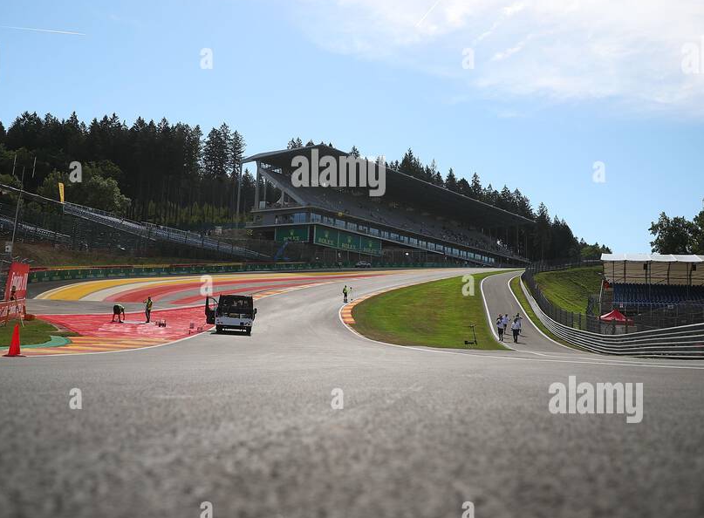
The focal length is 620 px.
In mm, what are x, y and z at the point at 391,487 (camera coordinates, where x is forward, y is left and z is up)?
(1689, -101, -600)

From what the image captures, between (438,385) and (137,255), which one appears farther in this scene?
(137,255)

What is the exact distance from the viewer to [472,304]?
55.9m

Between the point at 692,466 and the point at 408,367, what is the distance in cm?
623

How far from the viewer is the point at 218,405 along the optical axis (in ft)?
11.2

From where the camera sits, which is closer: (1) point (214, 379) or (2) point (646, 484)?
(2) point (646, 484)

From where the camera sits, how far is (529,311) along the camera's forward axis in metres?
53.7

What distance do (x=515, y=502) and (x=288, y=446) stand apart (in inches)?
35.6

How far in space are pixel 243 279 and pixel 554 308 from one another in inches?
1365

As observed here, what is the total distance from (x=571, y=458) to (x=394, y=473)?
2.12 ft

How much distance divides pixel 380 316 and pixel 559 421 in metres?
45.7

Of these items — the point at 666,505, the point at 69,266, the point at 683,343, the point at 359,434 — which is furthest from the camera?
the point at 69,266

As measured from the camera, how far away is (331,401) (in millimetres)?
3792

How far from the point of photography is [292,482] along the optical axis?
1.71m

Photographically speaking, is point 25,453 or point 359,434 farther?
point 359,434

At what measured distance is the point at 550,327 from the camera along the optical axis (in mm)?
45727

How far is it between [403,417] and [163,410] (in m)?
1.19

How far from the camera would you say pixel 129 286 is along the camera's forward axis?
56888 mm

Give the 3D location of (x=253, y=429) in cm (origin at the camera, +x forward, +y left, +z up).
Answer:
(260, 41, -70)

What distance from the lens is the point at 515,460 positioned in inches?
81.4

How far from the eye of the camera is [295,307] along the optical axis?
5052 cm

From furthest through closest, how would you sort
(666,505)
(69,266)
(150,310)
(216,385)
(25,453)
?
1. (69,266)
2. (150,310)
3. (216,385)
4. (25,453)
5. (666,505)

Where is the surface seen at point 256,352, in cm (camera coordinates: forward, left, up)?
(1556, 240, -231)
